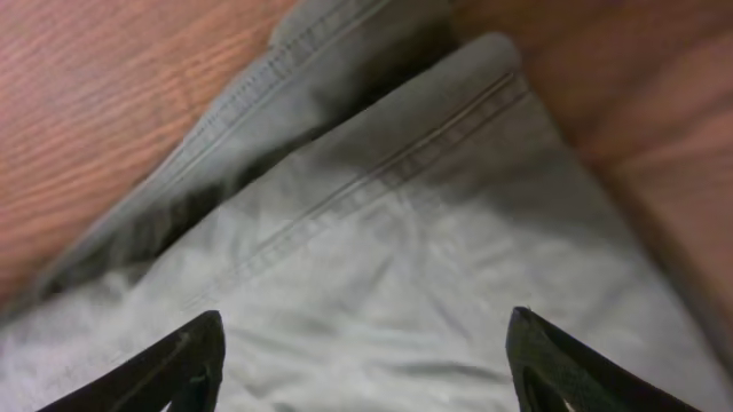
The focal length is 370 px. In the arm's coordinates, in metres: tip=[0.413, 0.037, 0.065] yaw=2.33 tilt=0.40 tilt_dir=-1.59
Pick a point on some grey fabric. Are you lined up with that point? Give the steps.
Grey fabric: at (431, 221)
Going straight down, the gripper lands at: (409, 263)
Offset right in the image ≈ 0.009 m
Offset up in the image ≈ 0.019 m
Image right, in the arm's axes = (cos(yaw), sin(yaw)) = (cos(2.33), sin(2.33)) = (-0.688, 0.725)
Image up, in the arm's axes = (-sin(yaw), cos(yaw)) = (-0.725, -0.688)
Move = offset right × image right + offset up × image up = 0.009 × (-0.688, 0.725) + 0.019 × (-0.725, -0.688) = (-0.020, -0.007) m
Target = tip + move = (0.413, 0.037) + (-0.020, -0.007) = (0.393, 0.030) m
Distance to move = √((-0.020)² + (-0.007)²) = 0.021 m
Lined up (within 0.02 m)? 0.021 ≥ 0.02, so no
